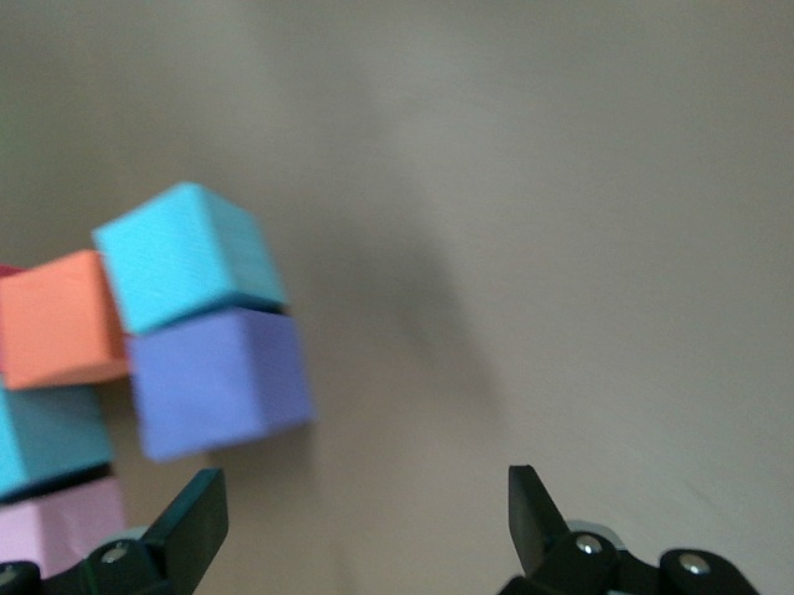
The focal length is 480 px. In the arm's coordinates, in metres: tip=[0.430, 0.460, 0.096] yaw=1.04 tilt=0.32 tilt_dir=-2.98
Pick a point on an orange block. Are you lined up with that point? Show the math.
Orange block: at (58, 319)
Going straight down, the gripper lands at: (418, 432)
Gap right in the image ≈ -0.175 m
Gap up in the image ≈ 0.062 m
Image right, in the arm's axes = (cos(yaw), sin(yaw)) = (cos(1.04), sin(1.04)) = (0.506, 0.862)
Image up, in the arm's axes = (-sin(yaw), cos(yaw)) = (-0.862, 0.506)
Move = gap right × image right + gap up × image up = -0.175 × (0.506, 0.862) + 0.062 × (-0.862, 0.506) = (-0.142, -0.119) m
Target = tip + move = (0.430, 0.460) + (-0.142, -0.119) = (0.288, 0.341) m
Distance to move = √((-0.142)² + (-0.119)²) = 0.185 m
Lined up (within 0.02 m)? 0.185 ≥ 0.02, so no
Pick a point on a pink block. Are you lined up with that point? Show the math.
Pink block: at (53, 529)
Going straight down, the gripper lands at: (418, 432)
Gap right in the image ≈ -0.189 m
Gap up in the image ≈ -0.048 m
Image right, in the arm's axes = (cos(yaw), sin(yaw)) = (cos(1.04), sin(1.04)) = (0.506, 0.862)
Image up, in the arm's axes = (-sin(yaw), cos(yaw)) = (-0.862, 0.506)
Move = gap right × image right + gap up × image up = -0.189 × (0.506, 0.862) + (-0.048) × (-0.862, 0.506) = (-0.054, -0.187) m
Target = tip + move = (0.430, 0.460) + (-0.054, -0.187) = (0.376, 0.273) m
Distance to move = √((-0.054)² + (-0.187)²) = 0.195 m
Lined up (within 0.02 m)? 0.195 ≥ 0.02, so no
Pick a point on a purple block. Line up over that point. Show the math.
Purple block: at (218, 378)
Going straight down, the gripper lands at: (418, 432)
Gap right in the image ≈ -0.083 m
Gap up in the image ≈ 0.031 m
Image right, in the arm's axes = (cos(yaw), sin(yaw)) = (cos(1.04), sin(1.04)) = (0.506, 0.862)
Image up, in the arm's axes = (-sin(yaw), cos(yaw)) = (-0.862, 0.506)
Move = gap right × image right + gap up × image up = -0.083 × (0.506, 0.862) + 0.031 × (-0.862, 0.506) = (-0.069, -0.056) m
Target = tip + move = (0.430, 0.460) + (-0.069, -0.056) = (0.361, 0.404) m
Distance to move = √((-0.069)² + (-0.056)²) = 0.089 m
Already lined up (within 0.02 m)? 0.089 ≥ 0.02, so no
